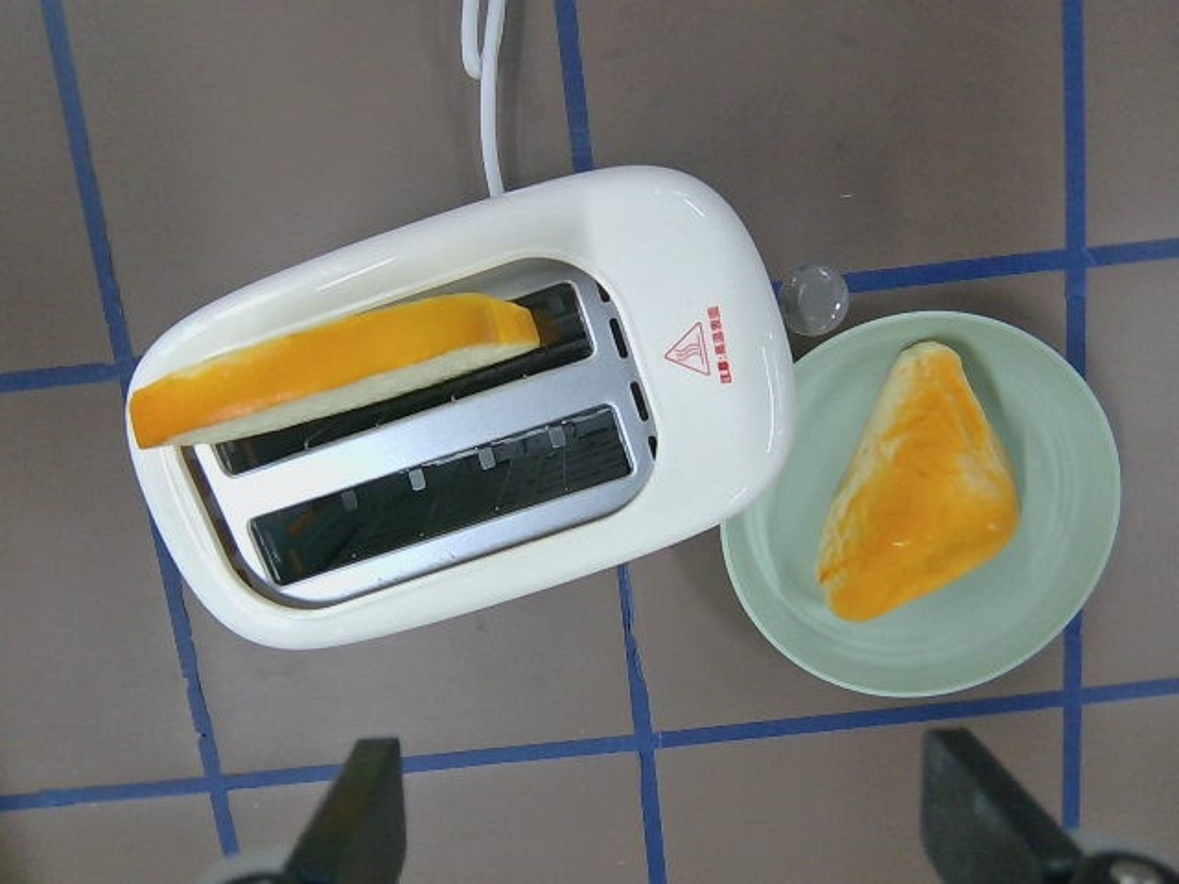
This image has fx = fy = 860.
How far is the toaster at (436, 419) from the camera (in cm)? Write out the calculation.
Physical span ~ 21.7 cm
Edge pixels: (153, 516), (775, 305)
Span in pixels = sqrt((775 - 153)**2 + (516 - 305)**2) = 657 px
Distance = focal length * physical span / span in pixels = 860 * 21.7 / 657 = 28.4 cm
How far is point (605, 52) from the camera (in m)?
0.41
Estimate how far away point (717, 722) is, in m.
0.48
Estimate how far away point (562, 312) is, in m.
0.28
